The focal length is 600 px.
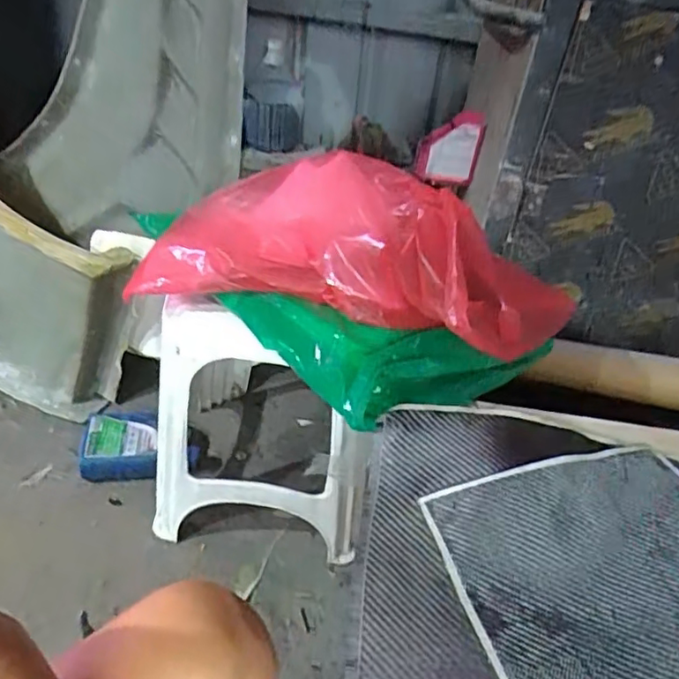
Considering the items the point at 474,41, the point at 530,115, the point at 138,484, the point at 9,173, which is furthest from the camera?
the point at 474,41

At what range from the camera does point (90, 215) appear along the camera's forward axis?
1.158m

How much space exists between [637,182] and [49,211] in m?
1.099

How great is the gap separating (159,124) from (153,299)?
0.331 m

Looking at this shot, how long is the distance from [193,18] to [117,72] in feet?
0.570

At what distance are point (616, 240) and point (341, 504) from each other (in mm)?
693

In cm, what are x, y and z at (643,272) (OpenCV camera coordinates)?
(56.9, -12.6, 112.1)

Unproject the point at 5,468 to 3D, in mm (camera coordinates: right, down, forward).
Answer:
(-609, 236, 1093)

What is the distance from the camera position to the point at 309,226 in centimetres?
80.6

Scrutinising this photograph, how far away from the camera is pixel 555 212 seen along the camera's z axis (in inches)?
42.97

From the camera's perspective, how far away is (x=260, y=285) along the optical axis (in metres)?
0.748

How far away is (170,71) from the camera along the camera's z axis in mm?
1092

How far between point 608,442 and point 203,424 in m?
0.784

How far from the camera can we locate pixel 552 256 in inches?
45.00

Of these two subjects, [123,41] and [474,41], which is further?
[474,41]

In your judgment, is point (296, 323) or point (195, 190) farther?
point (195, 190)

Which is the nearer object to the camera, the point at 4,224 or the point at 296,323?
the point at 296,323

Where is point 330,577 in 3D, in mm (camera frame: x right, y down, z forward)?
(-15, 389, 979)

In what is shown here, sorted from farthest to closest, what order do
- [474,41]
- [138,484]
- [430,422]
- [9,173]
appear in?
1. [474,41]
2. [9,173]
3. [138,484]
4. [430,422]

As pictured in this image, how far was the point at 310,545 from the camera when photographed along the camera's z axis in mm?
1025

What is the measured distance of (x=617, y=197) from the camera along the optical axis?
1054 mm

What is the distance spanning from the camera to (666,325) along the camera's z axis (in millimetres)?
1207

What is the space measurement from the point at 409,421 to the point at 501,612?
0.213 m
